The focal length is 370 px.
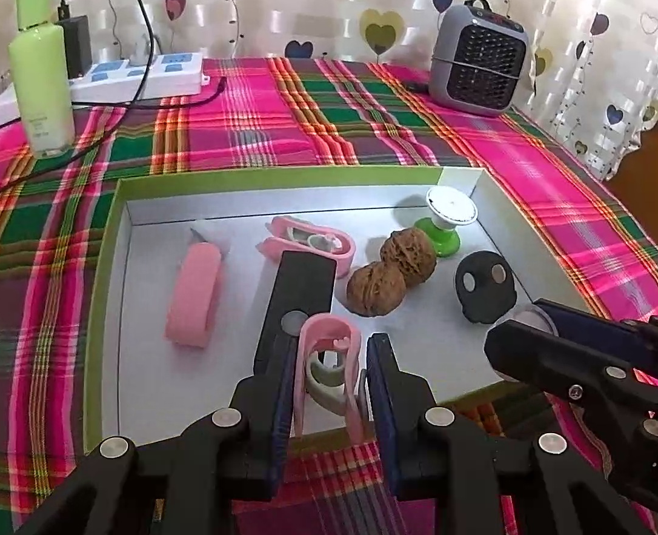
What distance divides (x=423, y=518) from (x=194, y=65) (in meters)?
0.413

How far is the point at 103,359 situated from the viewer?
0.129 metres

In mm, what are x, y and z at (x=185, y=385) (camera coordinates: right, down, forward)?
(-62, 52, 149)

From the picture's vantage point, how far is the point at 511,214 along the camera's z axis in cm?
22.5

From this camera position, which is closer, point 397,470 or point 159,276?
point 397,470

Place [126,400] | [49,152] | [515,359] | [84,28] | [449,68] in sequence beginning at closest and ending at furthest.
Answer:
[515,359]
[126,400]
[49,152]
[84,28]
[449,68]

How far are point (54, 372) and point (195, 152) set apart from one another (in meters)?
0.188

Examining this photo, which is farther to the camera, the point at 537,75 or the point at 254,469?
the point at 537,75

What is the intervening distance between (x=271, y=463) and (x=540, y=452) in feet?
0.187

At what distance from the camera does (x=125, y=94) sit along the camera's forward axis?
11.88 inches

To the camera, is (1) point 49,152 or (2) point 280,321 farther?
(1) point 49,152

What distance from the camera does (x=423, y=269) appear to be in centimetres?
19.2

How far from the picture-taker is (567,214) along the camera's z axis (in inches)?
11.66

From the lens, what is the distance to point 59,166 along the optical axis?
23.2 cm

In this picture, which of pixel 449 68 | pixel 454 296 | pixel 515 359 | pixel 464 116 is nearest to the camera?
pixel 515 359

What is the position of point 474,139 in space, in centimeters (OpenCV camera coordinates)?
(15.5, -13.5, 36.0)

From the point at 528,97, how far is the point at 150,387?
70.7cm

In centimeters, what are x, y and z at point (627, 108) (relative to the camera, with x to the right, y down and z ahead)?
(72.0, -37.3, 62.1)

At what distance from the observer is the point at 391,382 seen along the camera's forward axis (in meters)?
0.094

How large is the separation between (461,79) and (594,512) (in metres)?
0.432

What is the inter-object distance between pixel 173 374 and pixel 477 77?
0.421m

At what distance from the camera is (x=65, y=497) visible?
4.8 centimetres

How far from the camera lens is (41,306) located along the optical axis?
0.157 m
